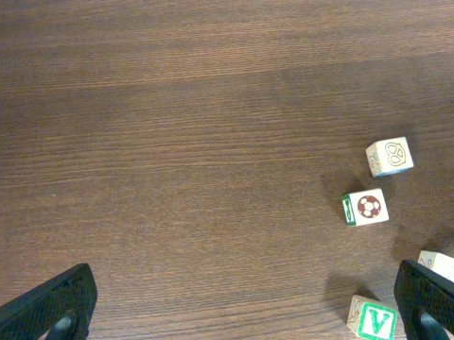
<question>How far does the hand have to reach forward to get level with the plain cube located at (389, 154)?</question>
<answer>19.7 cm</answer>
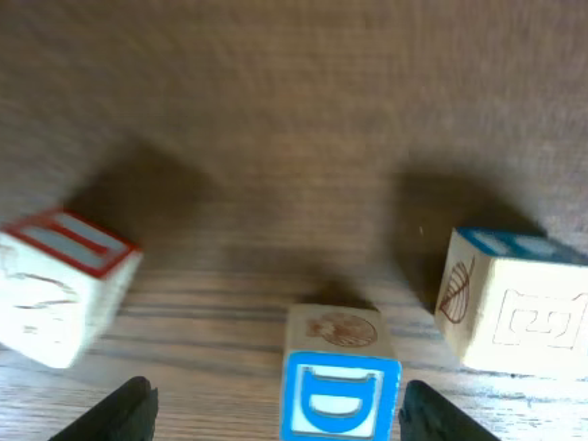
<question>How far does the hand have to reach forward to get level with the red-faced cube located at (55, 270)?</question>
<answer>2.5 cm</answer>
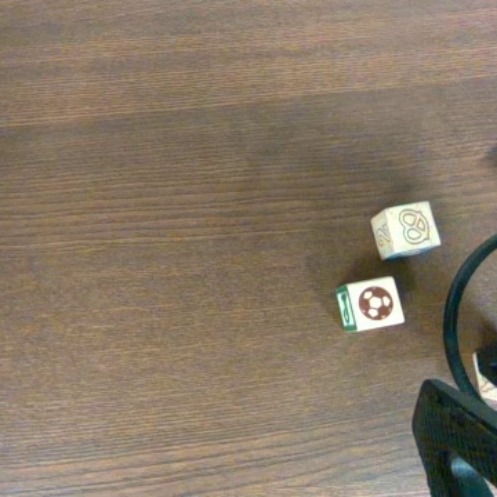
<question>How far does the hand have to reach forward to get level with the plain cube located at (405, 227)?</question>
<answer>19.7 cm</answer>
